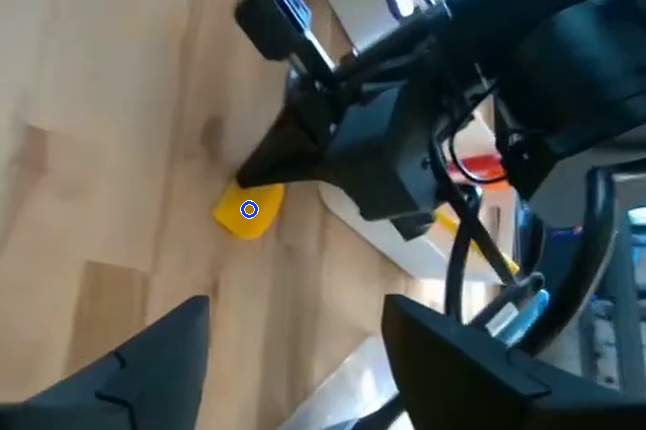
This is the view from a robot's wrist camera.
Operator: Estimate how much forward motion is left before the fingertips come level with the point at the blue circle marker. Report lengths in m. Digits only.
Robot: 0.196
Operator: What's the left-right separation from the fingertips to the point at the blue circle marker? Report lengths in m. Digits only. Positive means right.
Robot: -0.020
